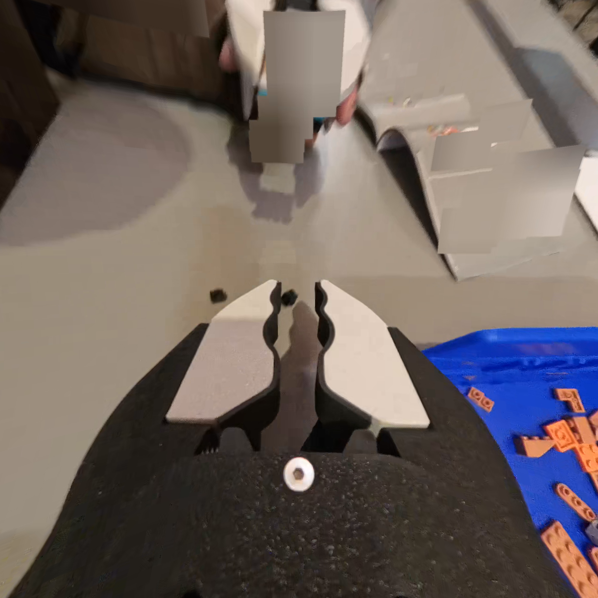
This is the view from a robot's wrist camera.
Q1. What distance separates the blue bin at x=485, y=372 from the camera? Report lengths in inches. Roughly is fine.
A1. Somewhere near 5 inches.

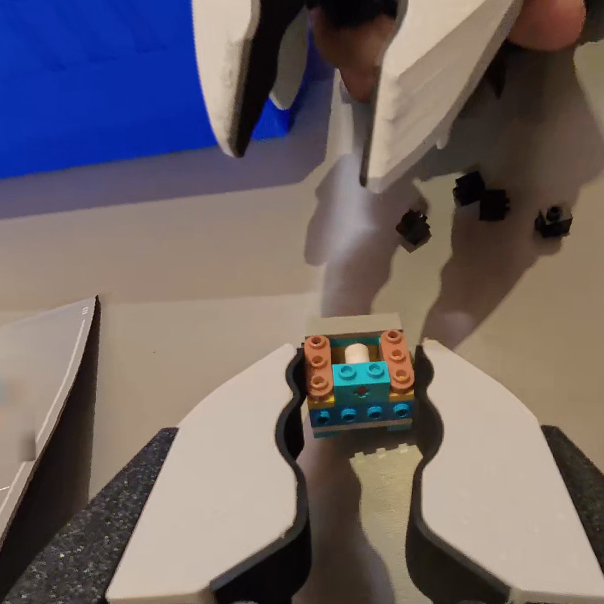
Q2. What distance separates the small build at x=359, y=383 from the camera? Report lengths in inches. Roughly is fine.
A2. Somewhere near 5 inches.

